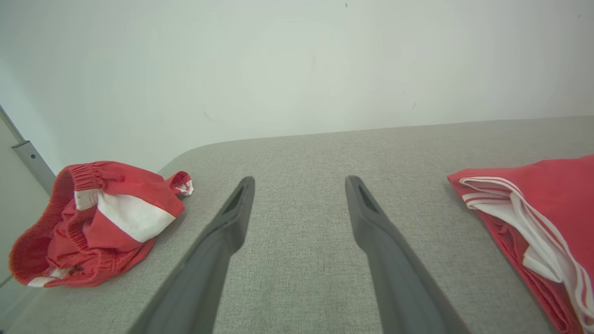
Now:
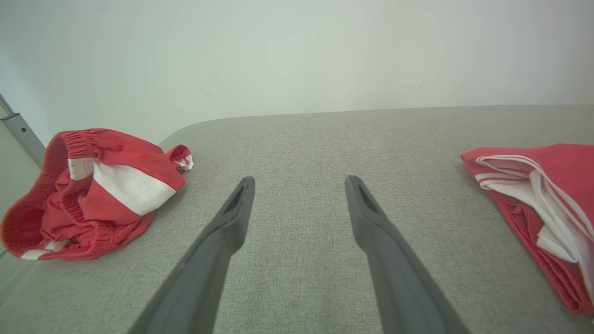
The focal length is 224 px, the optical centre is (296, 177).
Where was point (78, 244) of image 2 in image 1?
[82, 271]
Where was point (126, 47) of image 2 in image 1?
[131, 77]
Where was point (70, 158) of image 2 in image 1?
[76, 190]
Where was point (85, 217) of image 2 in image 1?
[89, 245]
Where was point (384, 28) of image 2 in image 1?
[374, 52]
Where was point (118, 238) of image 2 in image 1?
[119, 265]
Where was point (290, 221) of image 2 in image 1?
[284, 245]
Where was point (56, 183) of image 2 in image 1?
[63, 212]
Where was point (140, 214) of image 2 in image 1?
[141, 241]
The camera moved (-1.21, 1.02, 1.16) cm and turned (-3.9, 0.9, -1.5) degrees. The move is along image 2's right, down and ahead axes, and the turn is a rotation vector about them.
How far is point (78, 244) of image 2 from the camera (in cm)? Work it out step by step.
Match in image 1: (82, 271)
Lens distortion: too large to triangulate
Depth ≈ 22.5 cm
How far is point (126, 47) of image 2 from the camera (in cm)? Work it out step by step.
Match in image 1: (131, 77)
Lens distortion: too large to triangulate
Depth ≈ 56.5 cm
